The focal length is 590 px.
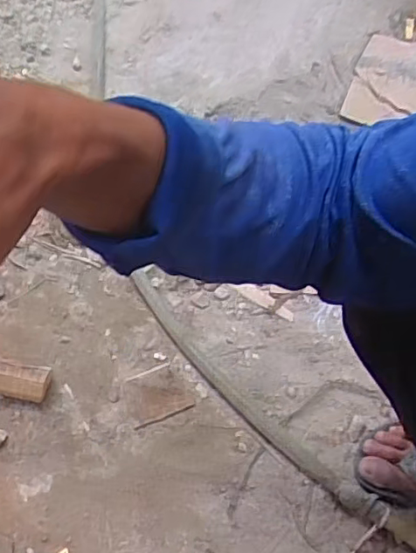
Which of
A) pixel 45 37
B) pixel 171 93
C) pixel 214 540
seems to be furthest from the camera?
pixel 45 37

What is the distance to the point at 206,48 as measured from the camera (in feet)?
3.696

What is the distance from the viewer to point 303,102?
1.119m

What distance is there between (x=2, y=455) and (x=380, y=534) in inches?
18.53

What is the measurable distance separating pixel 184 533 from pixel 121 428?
156mm

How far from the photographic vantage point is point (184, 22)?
1.174 m

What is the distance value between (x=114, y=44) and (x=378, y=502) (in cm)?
93.3

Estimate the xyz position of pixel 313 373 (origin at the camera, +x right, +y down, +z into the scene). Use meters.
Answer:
(0.145, 0.137, 0.815)

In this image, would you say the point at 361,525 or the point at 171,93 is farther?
the point at 171,93

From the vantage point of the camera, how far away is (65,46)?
46.27 inches

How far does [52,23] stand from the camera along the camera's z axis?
122.4 centimetres

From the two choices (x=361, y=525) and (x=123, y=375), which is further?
(x=123, y=375)

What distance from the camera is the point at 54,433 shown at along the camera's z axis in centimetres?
73.9

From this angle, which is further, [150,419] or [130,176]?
[150,419]

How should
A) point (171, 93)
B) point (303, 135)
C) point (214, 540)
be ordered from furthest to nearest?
point (171, 93), point (214, 540), point (303, 135)

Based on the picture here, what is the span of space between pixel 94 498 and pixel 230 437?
18.8 cm

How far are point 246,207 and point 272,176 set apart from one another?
0.078 feet

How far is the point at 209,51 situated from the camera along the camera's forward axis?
1.125 m

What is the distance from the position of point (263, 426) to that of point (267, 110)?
1.966 feet

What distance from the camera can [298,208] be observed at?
0.335 meters

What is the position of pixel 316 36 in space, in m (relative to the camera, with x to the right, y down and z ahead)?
(0.198, -0.440, 1.157)

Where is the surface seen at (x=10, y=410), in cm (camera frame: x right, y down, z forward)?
(-26.6, 18.0, 75.8)

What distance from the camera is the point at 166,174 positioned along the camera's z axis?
247mm
